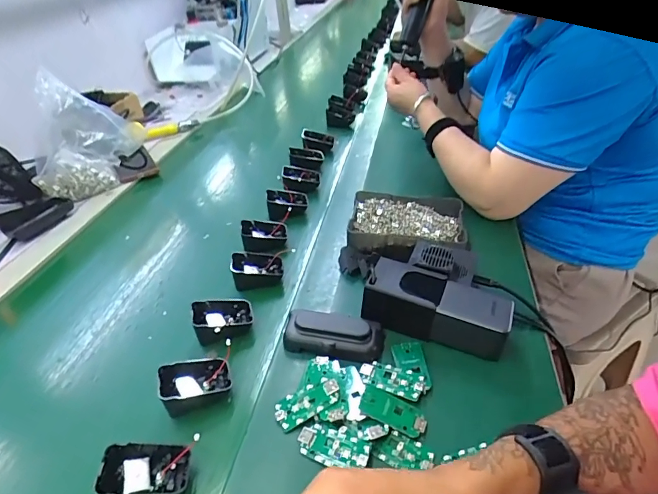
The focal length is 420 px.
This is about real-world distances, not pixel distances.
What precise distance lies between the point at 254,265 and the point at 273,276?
34 mm

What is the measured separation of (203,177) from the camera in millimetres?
1165

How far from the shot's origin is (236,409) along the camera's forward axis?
1.411ft

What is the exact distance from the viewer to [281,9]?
1646 mm

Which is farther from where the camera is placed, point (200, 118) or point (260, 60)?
point (260, 60)

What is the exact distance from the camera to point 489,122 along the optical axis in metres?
0.76

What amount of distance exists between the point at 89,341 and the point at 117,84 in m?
0.97

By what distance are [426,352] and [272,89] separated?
1.74 meters

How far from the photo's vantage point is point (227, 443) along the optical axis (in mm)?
408

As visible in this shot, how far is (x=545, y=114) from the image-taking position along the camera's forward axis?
61.5 centimetres

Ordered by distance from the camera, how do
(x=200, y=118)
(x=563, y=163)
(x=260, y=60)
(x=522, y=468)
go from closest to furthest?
1. (x=522, y=468)
2. (x=563, y=163)
3. (x=200, y=118)
4. (x=260, y=60)

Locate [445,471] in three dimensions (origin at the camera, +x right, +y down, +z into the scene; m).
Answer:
(0.077, 0.148, 0.280)

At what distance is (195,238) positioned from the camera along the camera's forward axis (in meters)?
0.69

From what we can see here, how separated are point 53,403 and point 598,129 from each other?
74.1 centimetres

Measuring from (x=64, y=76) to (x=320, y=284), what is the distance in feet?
3.62

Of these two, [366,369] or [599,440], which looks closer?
[599,440]

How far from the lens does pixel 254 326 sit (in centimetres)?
50.4

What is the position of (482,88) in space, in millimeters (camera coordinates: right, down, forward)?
(344, -356, 950)

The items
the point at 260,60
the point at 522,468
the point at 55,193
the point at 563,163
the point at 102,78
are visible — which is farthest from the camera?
the point at 260,60

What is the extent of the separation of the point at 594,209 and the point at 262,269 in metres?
0.53

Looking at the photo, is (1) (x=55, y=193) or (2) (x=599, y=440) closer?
(2) (x=599, y=440)

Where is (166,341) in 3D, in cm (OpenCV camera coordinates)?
(-19.3, 11.2, 50.7)

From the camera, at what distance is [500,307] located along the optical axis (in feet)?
1.48
